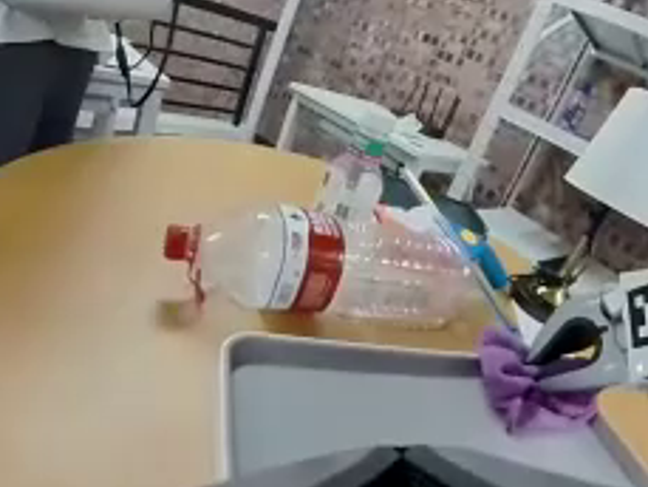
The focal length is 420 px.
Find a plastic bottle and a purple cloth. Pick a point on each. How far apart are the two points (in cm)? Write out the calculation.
Plastic bottle: at (273, 259), depth ≈ 37.0 cm
Purple cloth: at (530, 400), depth ≈ 40.7 cm
Gap in the image plane ≈ 28.7 cm
Depth gap = 40.7 - 37.0 = 3.7 cm
Distance = sqrt(gap in the image plane^2 + depth gap^2) = sqrt(28.7^2 + 3.7^2) = 28.9 cm
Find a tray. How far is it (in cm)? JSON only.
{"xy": [298, 400], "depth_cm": 31.1}
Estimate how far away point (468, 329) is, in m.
0.538
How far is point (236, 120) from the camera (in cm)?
296.9
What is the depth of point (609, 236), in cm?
170.0
